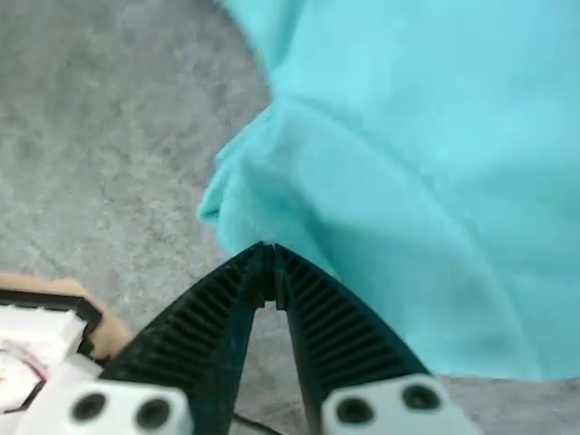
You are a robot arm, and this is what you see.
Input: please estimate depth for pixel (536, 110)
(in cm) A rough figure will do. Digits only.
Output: 11
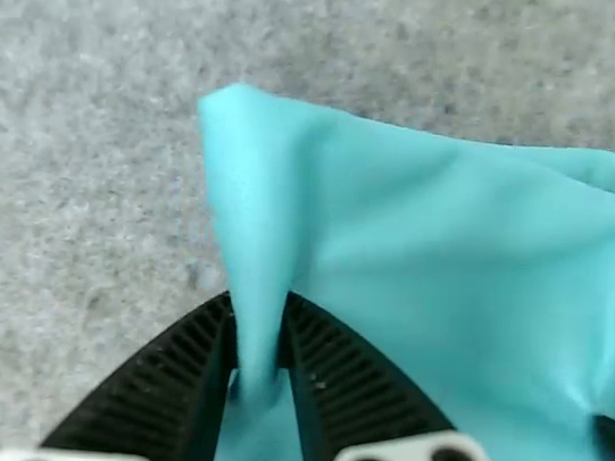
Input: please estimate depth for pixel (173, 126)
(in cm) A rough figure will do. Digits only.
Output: 14
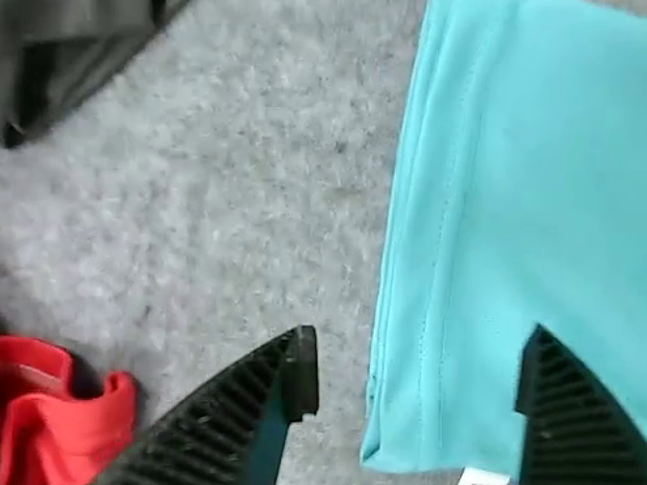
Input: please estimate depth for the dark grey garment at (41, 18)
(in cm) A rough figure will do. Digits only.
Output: 17
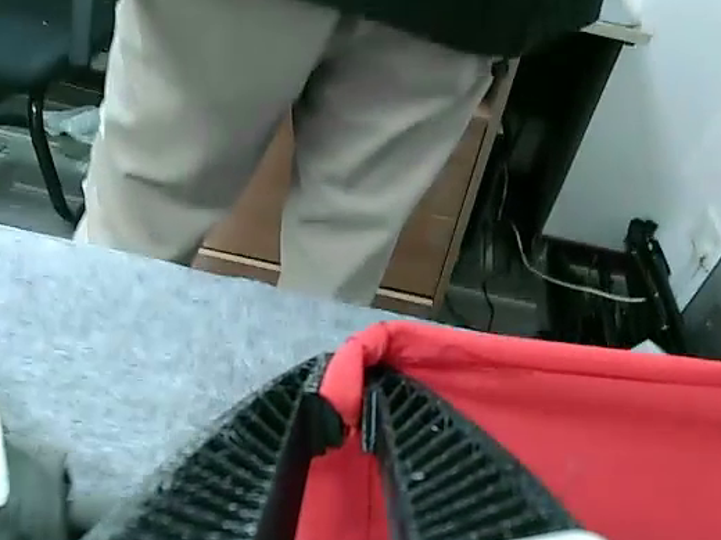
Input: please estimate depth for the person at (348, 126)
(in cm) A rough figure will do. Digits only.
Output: 71
